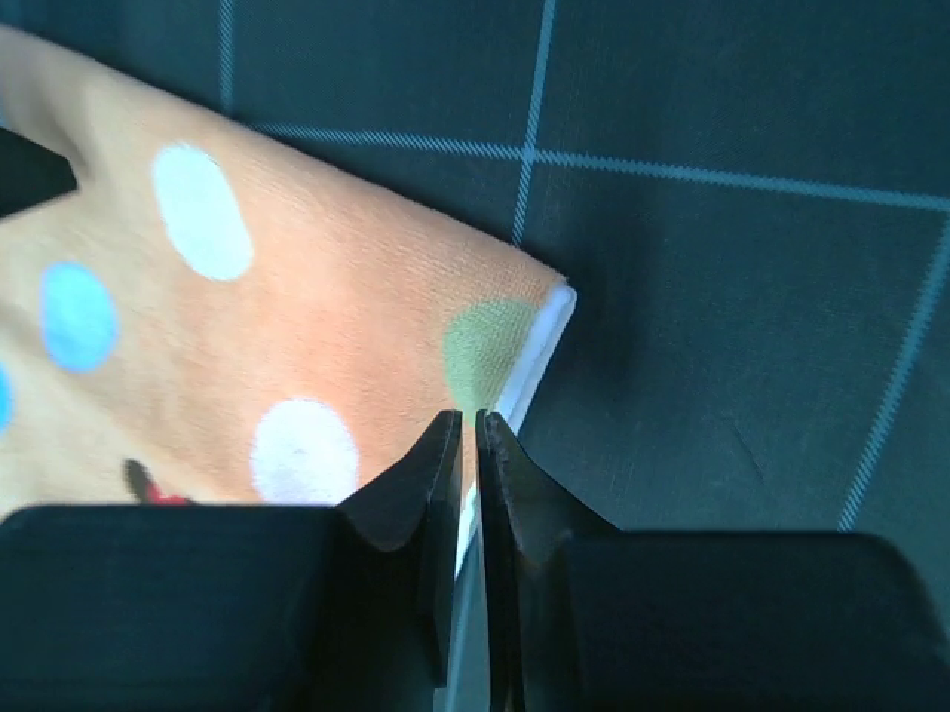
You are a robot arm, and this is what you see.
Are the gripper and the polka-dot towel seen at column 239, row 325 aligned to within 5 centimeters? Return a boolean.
False

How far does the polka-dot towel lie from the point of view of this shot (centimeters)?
20.9 centimeters.

